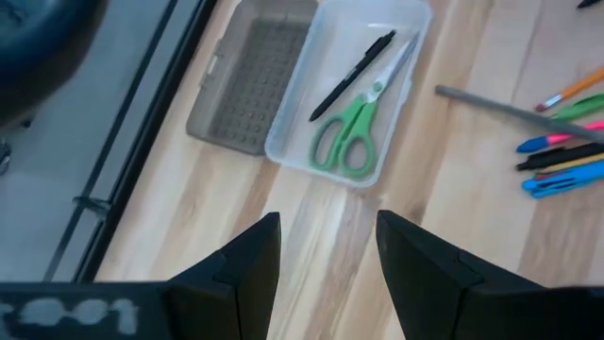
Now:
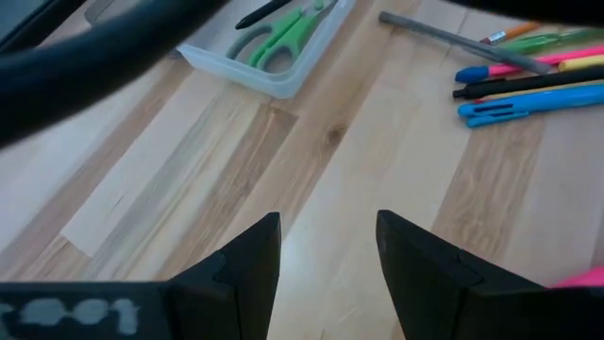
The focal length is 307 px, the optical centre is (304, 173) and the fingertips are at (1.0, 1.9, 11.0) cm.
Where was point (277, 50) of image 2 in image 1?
[352, 141]
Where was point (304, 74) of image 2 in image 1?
[381, 166]
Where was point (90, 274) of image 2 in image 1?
out of view
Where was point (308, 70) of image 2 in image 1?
[383, 161]
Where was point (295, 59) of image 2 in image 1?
[369, 148]
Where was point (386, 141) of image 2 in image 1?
[461, 215]
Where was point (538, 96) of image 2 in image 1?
[598, 167]
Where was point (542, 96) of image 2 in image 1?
[602, 167]
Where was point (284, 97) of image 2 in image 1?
[367, 186]
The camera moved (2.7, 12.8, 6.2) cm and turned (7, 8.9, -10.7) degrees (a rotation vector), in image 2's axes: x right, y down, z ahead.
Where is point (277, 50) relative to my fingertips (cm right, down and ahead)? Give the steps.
Match in image 1: (352, 141)
Lens distortion: small
With the camera's turn undone = (352, 141) rotated by (-7, -8.9, 10.7) degrees = (306, 184)
Shift in y = 184 - 50 = 134 px
Pixels from centre = 184 - 173 = 11 px
Depth = (focal length · move down - pixels from centre · move ahead) / shift = (307 · 12.8 - 11 · 6.2) / 134 = (3929.6 - 68.2) / 134 = 3861.4 / 134 = 28.8 cm
Right of the camera = (x - centre x) · depth / focal length = (277 - 304) · 28.8 / 307 = -2.5 cm
Down from the camera = (y - centre y) · depth / focal length = (50 - 173) · 28.8 / 307 = -11.5 cm
From the fingertips = (right, down, depth) - fingertips = (-2.5, -11.5, 28.8) - (1.0, 1.9, 11.0) = (-3.5, -13.4, 17.8) cm
Between the fingers? no
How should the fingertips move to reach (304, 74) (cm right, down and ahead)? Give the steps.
Match in image 1: (381, 166)
Lens distortion: small
With the camera's turn undone = (381, 166) rotated by (-7, -8.9, 10.7) degrees = (329, 213)
Shift in y = 213 - 74 = 139 px
Pixels from centre = 213 - 173 = 40 px
Depth = (focal length · move down - pixels from centre · move ahead) / shift = (307 · 12.8 - 40 · 6.2) / 139 = (3929.6 - 248) / 139 = 3681.6 / 139 = 26.5 cm
Right of the camera = (x - centre x) · depth / focal length = (304 - 304) · 26.5 / 307 = 0.0 cm
Down from the camera = (y - centre y) · depth / focal length = (74 - 173) · 26.5 / 307 = -8.5 cm
From the fingertips = (right, down, depth) - fingertips = (0.0, -8.5, 26.5) - (1.0, 1.9, 11.0) = (-1.0, -10.4, 15.5) cm
Between the fingers? no
